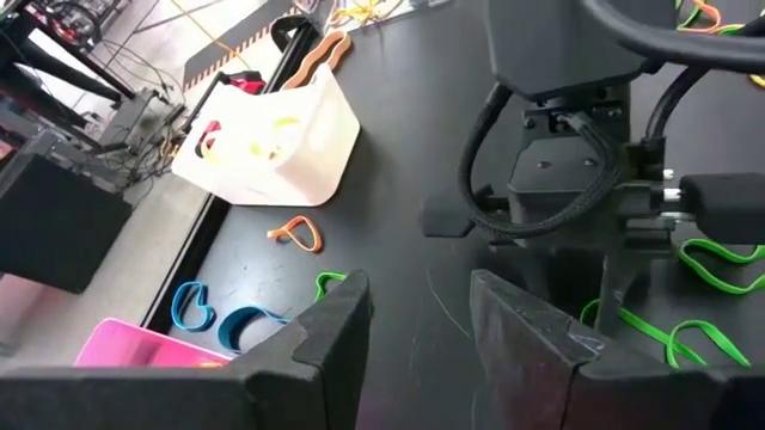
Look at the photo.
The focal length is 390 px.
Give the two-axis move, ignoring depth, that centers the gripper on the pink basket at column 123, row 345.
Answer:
left by 28.0 cm / down by 20.2 cm
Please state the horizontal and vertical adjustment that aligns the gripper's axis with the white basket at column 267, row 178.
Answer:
left by 12.9 cm / down by 3.8 cm
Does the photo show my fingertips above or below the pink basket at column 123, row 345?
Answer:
above
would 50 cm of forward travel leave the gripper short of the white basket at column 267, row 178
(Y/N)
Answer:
N
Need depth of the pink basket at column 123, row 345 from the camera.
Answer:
39.3 cm
